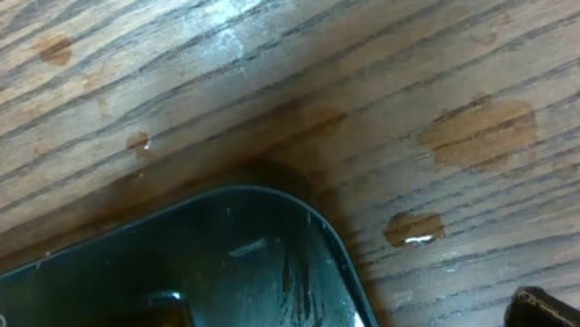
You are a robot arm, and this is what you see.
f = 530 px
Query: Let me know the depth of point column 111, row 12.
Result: From where the picture was taken, point column 111, row 12 is about 6.1 in away.
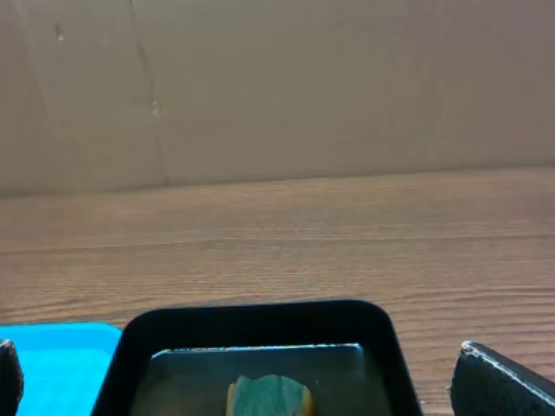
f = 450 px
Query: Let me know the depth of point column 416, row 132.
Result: From where the picture was taken, point column 416, row 132 is about 24.0 in away.
